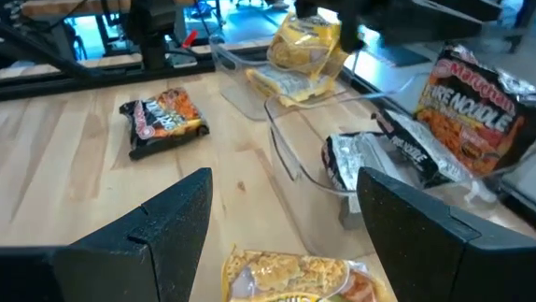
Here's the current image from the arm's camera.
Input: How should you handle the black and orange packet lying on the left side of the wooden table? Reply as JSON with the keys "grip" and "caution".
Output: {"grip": "close your fingers gently around the middle of the packet from above", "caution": "avoid squeezing hard, as the packet could burst or its contents could be crushed"}
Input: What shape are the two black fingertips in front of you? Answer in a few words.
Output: Chunky, angular blocks
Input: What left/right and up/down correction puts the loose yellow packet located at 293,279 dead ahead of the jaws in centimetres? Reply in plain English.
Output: Needs 1.5 cm to the right and 14.0 cm down to point at the loose yellow packet located at 293,279.
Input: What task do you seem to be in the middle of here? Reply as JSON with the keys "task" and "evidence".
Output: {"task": "sorting snack packets into clear bins", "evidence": "yellow packets are in one clear bin and dark packets are in another, while other packets still lie on the table"}
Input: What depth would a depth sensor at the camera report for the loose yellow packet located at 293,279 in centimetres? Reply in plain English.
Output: Close to 24.4 cm.
